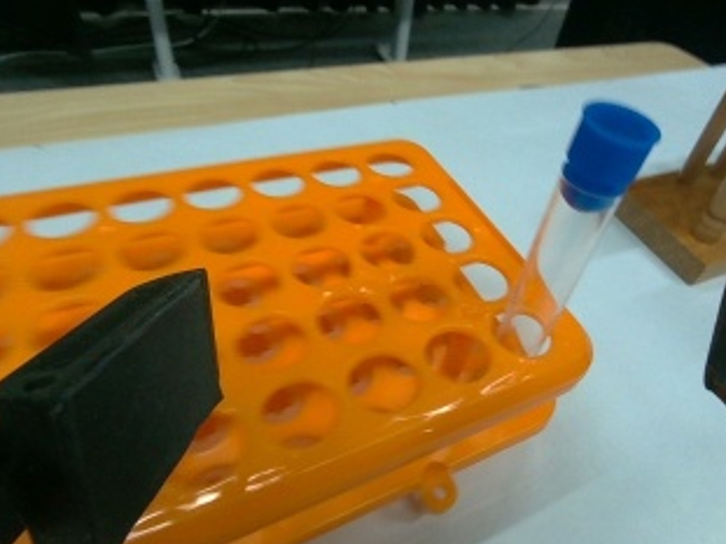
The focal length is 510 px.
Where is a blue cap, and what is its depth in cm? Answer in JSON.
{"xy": [617, 136], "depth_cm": 9.9}
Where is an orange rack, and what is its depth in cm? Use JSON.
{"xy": [360, 264], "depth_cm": 16.0}
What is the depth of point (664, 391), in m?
0.202
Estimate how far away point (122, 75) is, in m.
1.522
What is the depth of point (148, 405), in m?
0.068
